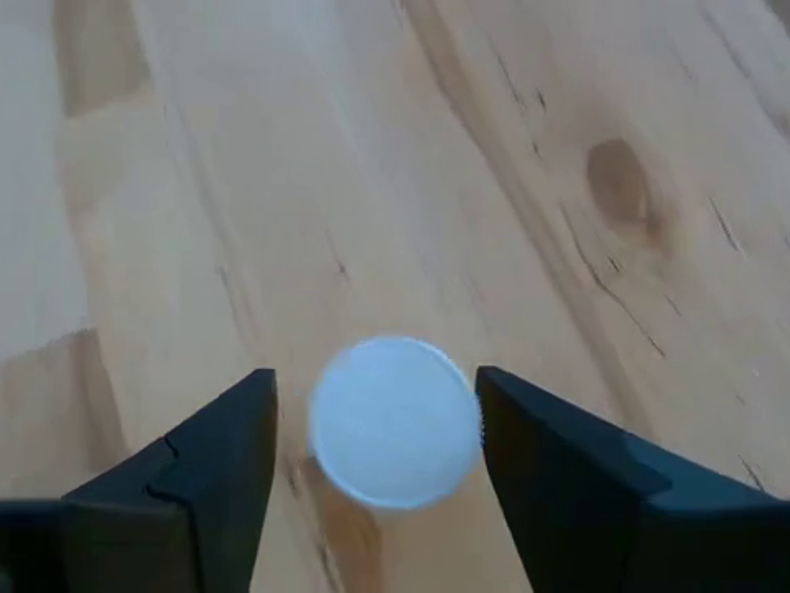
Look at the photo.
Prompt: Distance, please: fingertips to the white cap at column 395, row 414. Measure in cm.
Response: I estimate 1.8 cm.

